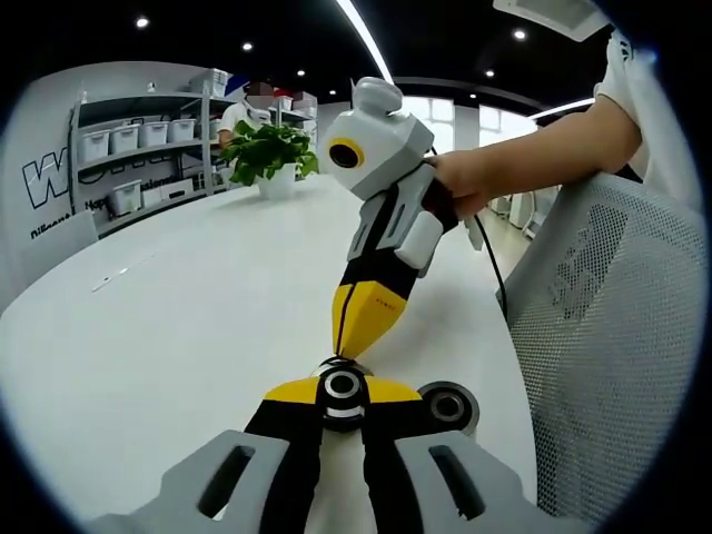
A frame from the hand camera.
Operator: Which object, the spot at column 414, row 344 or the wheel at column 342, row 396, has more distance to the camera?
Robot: the spot at column 414, row 344
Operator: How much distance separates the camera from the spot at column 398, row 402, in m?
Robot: 0.083 metres
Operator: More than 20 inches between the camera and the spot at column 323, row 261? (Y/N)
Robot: N
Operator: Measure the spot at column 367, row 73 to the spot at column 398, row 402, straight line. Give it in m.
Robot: 5.341 metres
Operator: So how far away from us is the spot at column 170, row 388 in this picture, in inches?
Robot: 4.7 inches
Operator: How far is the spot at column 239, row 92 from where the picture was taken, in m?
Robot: 2.556 metres
